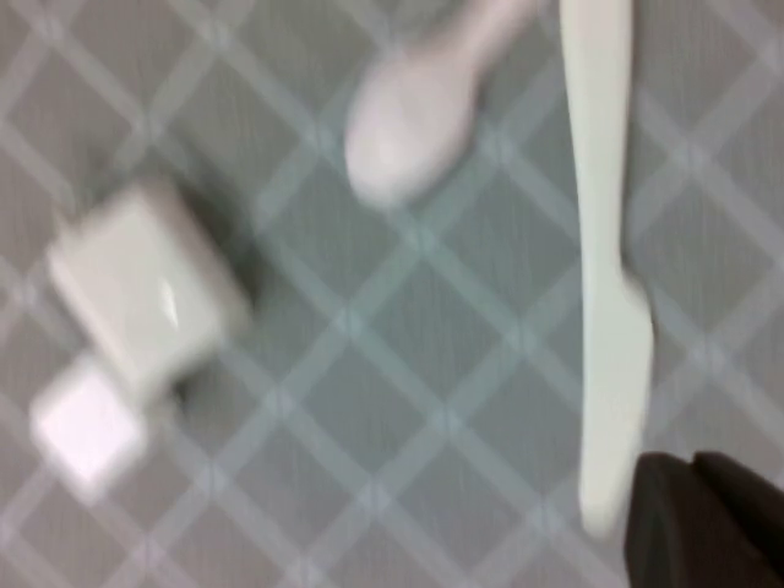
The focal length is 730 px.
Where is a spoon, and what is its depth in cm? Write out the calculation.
Pixel: (412, 113)
Edge pixels: (379, 64), (474, 113)
Apparent size = sqrt((474 - 379)**2 + (113 - 64)**2) = 107 px
True size ~ 3.8 cm
Depth = focal length * true size / apparent size = 730 * 3.8 / 107 = 25.9 cm
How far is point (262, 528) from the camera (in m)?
0.28
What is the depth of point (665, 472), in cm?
9.9
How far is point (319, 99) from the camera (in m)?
0.26
